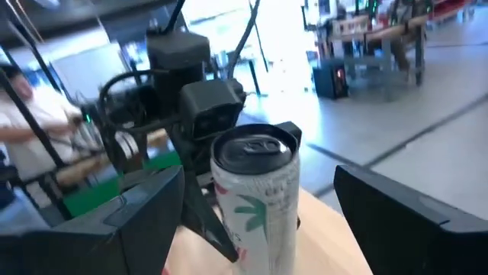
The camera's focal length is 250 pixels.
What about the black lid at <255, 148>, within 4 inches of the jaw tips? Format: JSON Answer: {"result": true}
